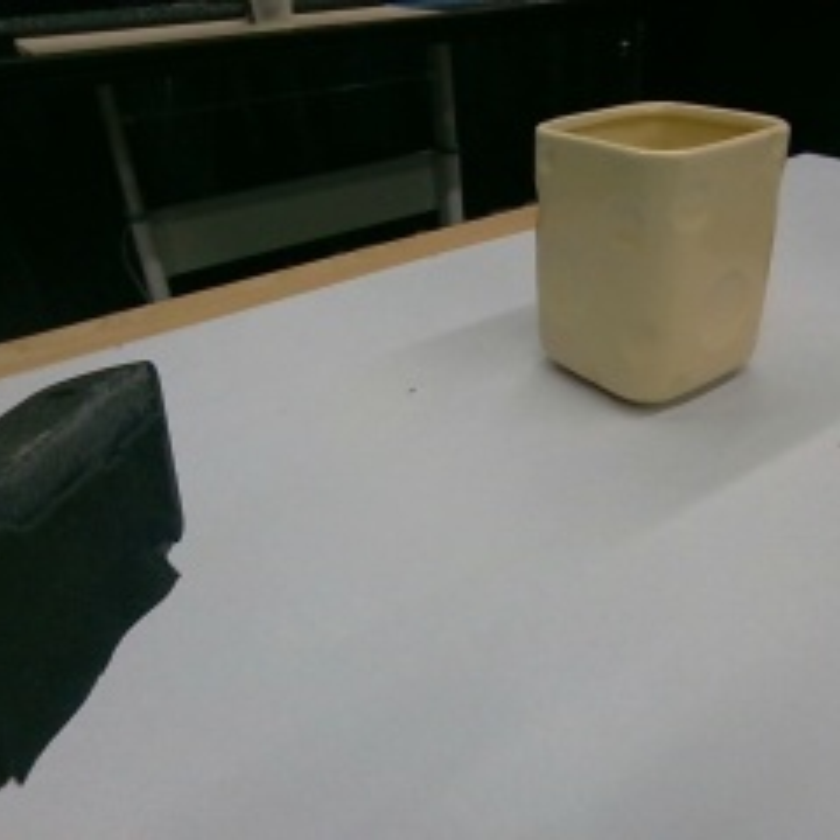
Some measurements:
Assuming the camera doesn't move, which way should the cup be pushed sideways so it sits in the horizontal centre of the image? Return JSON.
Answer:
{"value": "left"}
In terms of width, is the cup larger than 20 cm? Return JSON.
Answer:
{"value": false}
